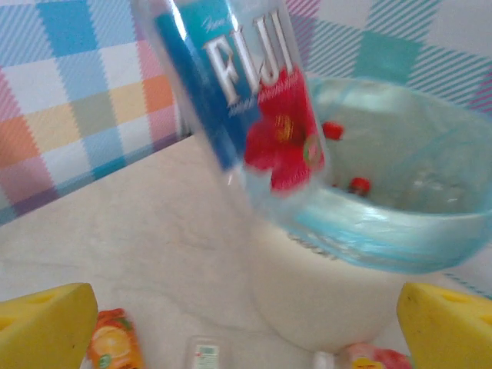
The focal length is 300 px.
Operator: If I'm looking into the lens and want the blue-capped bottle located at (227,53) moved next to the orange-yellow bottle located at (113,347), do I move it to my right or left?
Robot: Right
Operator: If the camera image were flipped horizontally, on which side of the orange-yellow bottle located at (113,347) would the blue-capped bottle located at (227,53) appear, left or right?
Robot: Left
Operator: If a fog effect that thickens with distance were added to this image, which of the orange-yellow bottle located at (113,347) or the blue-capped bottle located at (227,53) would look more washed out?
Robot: The orange-yellow bottle
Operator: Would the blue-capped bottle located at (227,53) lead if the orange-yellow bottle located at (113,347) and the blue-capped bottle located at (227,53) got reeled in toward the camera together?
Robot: Yes
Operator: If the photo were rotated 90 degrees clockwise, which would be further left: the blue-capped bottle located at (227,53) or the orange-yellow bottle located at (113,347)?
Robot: The orange-yellow bottle
